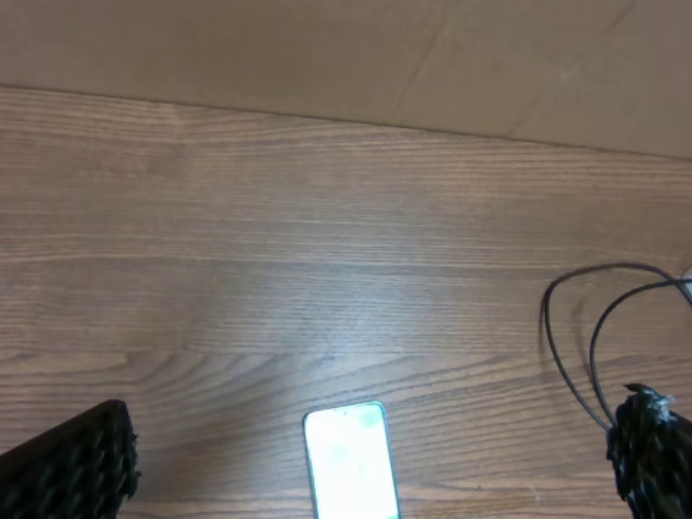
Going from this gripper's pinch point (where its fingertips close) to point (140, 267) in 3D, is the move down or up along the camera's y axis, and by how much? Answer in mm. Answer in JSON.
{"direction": "up", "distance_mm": 27}

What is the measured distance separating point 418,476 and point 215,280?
269 mm

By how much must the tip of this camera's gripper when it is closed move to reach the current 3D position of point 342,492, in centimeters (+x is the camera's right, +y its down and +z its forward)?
(-0.5, 17.5, 32.4)

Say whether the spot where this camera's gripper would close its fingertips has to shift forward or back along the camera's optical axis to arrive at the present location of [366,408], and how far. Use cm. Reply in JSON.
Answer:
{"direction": "forward", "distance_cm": 34.4}

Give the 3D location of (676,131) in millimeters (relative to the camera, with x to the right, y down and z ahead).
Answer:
(398, -154, 547)

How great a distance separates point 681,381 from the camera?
1.710ft

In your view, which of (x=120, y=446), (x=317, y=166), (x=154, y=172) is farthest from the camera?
(x=317, y=166)

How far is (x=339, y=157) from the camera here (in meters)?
0.511

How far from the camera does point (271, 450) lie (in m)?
0.423

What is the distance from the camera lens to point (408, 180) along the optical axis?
52.0 cm

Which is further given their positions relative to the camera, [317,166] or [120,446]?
[317,166]

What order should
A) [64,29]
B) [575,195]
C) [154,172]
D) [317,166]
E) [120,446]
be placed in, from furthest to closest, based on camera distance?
[575,195], [317,166], [154,172], [64,29], [120,446]

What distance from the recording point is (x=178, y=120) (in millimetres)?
487

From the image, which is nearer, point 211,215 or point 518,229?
point 211,215

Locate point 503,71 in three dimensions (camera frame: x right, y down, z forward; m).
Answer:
(0.152, -0.182, 0.446)

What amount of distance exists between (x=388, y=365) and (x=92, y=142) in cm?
36.4

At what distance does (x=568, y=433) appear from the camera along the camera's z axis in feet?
1.576

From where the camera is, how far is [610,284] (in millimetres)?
536

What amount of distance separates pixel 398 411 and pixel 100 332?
0.932 feet

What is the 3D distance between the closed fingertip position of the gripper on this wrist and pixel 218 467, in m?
0.368

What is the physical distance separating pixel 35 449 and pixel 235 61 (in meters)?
0.427

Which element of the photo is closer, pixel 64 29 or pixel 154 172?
pixel 64 29

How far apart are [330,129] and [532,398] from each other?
360 mm

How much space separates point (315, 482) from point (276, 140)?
13.37 inches

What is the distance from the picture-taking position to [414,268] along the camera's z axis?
0.494 metres

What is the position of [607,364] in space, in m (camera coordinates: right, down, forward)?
(0.291, 0.116, 0.509)

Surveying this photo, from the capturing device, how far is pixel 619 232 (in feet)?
1.827
